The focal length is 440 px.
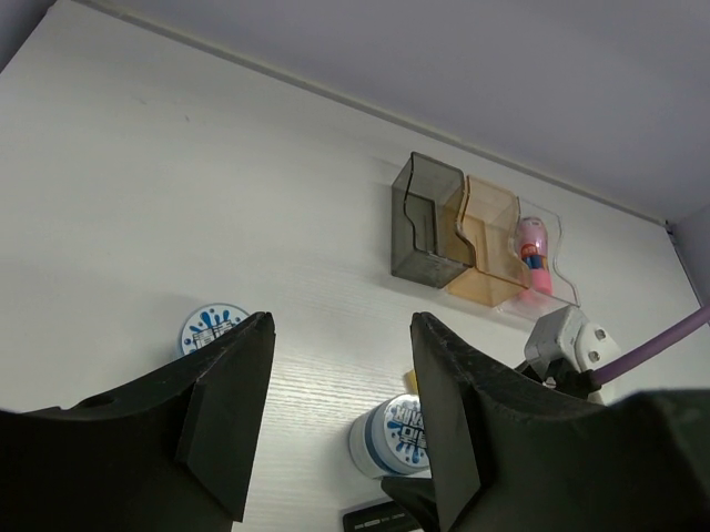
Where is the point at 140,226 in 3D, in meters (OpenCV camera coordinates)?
(-0.215, -0.045, 0.426)

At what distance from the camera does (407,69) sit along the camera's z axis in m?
0.652

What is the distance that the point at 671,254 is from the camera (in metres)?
0.847

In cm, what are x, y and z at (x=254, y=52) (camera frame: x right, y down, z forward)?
(-15.2, -32.4, 63.4)

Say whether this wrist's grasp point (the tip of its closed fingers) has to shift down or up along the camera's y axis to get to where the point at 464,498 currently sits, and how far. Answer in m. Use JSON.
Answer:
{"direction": "down", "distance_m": 0.025}

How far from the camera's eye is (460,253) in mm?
536

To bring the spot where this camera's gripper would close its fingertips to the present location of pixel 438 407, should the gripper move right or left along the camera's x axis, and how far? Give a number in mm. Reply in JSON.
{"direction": "right", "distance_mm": 25}

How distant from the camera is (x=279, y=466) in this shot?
37.0cm

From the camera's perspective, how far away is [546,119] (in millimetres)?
720

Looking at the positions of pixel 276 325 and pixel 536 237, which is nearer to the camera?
pixel 276 325

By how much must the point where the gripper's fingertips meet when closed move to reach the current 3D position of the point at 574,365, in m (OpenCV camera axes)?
(0.115, 0.031, 0.069)

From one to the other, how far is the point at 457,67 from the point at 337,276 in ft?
1.273

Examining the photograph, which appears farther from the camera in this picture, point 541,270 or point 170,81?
point 541,270

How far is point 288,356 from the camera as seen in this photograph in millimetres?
422

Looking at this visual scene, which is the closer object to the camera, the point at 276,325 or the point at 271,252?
the point at 276,325

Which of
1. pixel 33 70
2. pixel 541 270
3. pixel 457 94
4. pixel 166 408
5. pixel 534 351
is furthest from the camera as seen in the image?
pixel 457 94

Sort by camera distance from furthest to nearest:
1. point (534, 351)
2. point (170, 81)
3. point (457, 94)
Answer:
point (457, 94)
point (170, 81)
point (534, 351)

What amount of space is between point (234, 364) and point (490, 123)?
729mm

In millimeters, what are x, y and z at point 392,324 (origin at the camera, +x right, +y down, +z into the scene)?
(39, 59, 491)

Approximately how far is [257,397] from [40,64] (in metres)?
0.539

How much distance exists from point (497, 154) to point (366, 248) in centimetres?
38.4

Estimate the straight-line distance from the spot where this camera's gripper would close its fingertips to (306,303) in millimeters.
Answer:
315

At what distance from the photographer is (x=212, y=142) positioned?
517 millimetres

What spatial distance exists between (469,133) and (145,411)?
767 millimetres

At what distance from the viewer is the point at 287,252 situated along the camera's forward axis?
1.583ft

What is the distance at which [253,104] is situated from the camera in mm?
578

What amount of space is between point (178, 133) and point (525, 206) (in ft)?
1.749
